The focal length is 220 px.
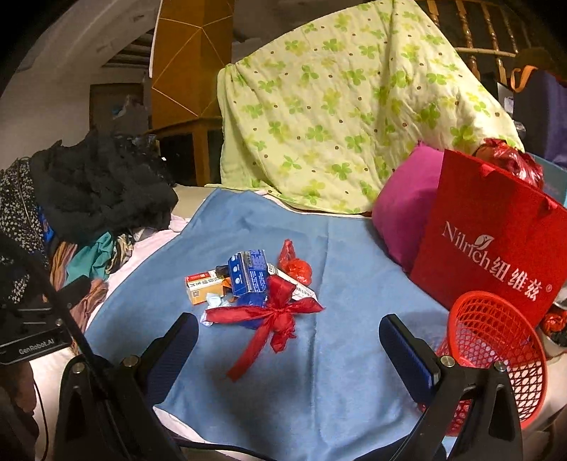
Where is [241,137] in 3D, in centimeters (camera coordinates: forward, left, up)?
(100.2, 23.2, 57.8)

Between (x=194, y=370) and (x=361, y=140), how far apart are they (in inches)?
43.79

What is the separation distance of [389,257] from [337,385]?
421 millimetres

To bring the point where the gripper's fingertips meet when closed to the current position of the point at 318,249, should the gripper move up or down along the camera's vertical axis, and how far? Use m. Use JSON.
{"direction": "up", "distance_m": 0.035}

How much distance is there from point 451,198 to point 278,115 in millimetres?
966

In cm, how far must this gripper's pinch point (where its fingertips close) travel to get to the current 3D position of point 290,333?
24.9

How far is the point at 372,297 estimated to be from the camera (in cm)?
44.3

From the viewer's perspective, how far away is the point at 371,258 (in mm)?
577

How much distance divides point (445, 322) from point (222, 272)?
501 millimetres

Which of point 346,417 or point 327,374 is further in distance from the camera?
point 327,374

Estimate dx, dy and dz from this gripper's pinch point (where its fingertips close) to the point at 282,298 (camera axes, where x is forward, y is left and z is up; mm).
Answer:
(197, 8, -38)

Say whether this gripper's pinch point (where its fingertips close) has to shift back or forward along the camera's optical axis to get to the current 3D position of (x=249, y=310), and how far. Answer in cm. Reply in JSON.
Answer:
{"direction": "forward", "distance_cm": 20.2}

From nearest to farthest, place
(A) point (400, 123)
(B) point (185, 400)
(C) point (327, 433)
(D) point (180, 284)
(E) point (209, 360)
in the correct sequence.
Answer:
1. (C) point (327, 433)
2. (B) point (185, 400)
3. (E) point (209, 360)
4. (D) point (180, 284)
5. (A) point (400, 123)

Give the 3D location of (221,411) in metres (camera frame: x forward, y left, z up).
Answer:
(0.237, 0.094, -0.234)

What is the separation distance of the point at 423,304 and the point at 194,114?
1.253 meters

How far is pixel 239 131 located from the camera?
3.291 ft

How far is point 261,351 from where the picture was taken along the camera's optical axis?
13.18 inches

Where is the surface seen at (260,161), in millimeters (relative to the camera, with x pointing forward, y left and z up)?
(994, 127, 427)

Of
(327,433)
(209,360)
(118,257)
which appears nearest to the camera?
(327,433)

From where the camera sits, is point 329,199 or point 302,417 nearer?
point 302,417

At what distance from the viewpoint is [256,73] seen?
0.913 metres

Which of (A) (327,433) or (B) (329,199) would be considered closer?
(A) (327,433)

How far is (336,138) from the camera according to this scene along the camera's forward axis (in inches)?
38.32

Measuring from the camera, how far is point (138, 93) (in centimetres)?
269.9

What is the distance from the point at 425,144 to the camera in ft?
2.056

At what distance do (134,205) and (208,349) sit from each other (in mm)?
591

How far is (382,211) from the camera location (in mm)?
629
